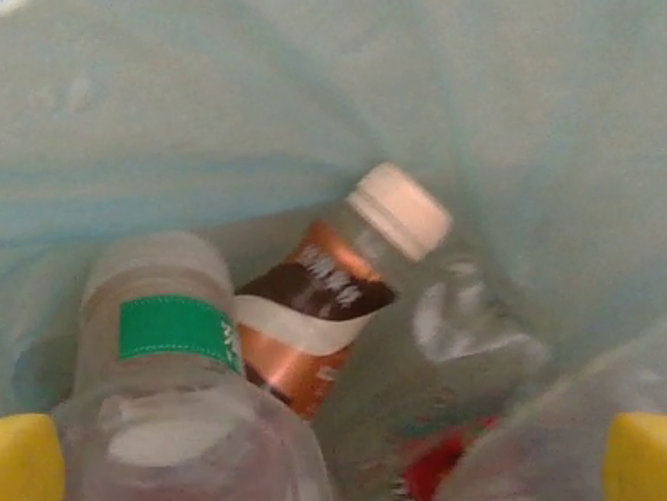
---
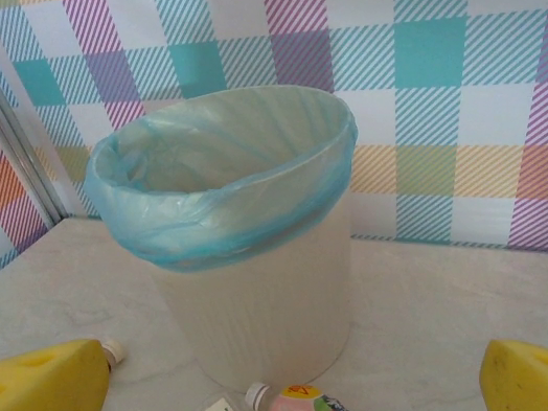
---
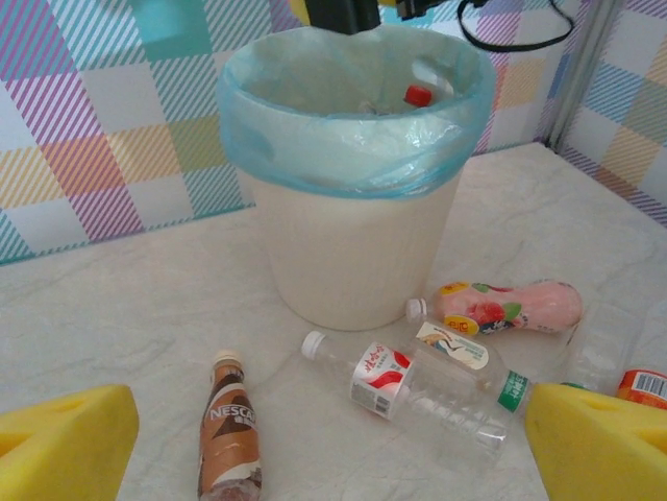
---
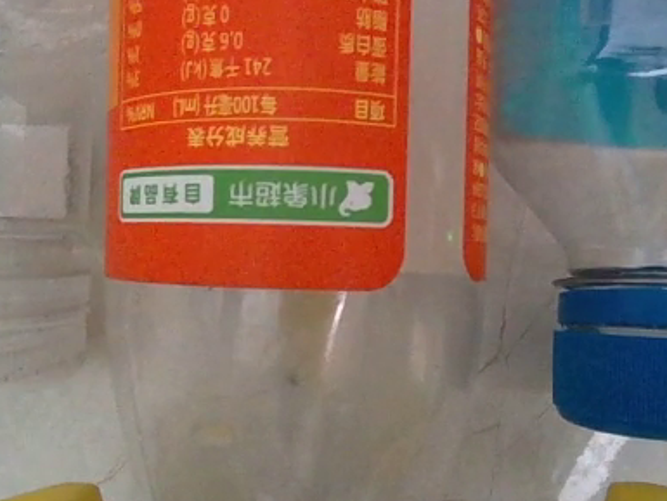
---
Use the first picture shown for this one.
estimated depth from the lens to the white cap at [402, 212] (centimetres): 20
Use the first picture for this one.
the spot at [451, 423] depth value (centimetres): 24
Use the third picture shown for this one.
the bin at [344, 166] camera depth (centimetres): 33
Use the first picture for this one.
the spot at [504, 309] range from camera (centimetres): 24
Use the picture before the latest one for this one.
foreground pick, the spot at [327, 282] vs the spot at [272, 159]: spot at [272, 159]
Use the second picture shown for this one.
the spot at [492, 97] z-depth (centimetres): 54
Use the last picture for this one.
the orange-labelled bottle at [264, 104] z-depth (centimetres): 8
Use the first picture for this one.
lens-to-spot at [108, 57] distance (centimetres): 12
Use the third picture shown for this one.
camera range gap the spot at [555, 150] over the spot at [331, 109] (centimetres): 38
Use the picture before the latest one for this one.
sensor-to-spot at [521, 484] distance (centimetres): 39
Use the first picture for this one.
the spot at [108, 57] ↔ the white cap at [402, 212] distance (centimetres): 10
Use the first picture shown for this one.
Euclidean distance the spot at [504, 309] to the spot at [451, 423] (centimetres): 4
